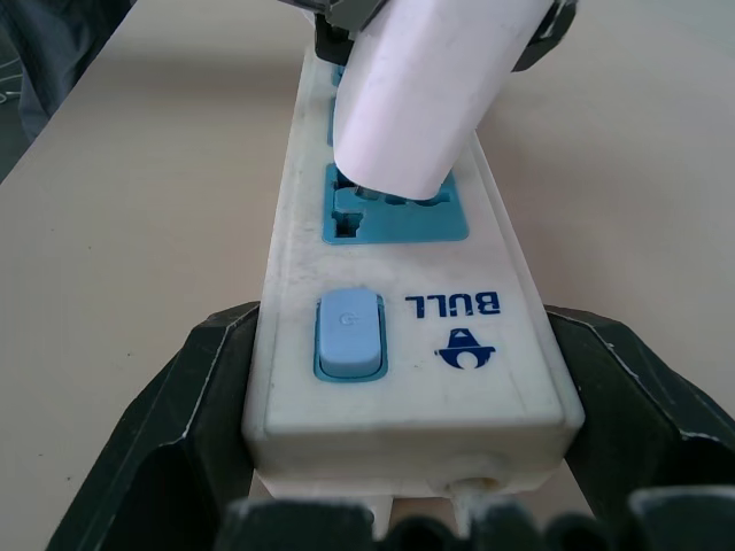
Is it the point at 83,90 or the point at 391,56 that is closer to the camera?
the point at 391,56

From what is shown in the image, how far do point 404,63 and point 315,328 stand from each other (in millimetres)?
48

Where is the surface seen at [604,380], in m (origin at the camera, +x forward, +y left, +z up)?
(0.069, -0.037, -0.016)

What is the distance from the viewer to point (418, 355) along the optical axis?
78 mm

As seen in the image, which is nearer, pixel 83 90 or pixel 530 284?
pixel 530 284

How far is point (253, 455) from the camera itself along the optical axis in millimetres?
72

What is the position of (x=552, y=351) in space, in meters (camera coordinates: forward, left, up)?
(0.078, -0.033, -0.013)

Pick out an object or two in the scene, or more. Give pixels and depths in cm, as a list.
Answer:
- white charger (418, 92): 7.6 cm
- power strip (401, 346): 8.0 cm
- blue switch (347, 333): 7.8 cm

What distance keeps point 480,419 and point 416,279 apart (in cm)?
3.0

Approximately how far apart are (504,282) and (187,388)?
6.0 centimetres

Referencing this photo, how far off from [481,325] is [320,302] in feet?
0.096

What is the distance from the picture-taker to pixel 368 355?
0.075 metres

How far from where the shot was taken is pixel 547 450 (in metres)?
0.074

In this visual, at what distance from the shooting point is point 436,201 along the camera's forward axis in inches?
4.24

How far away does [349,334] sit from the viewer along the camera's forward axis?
0.255 feet

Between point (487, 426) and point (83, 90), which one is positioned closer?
point (487, 426)

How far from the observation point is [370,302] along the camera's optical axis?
83 millimetres

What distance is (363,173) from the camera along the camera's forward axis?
0.088 m
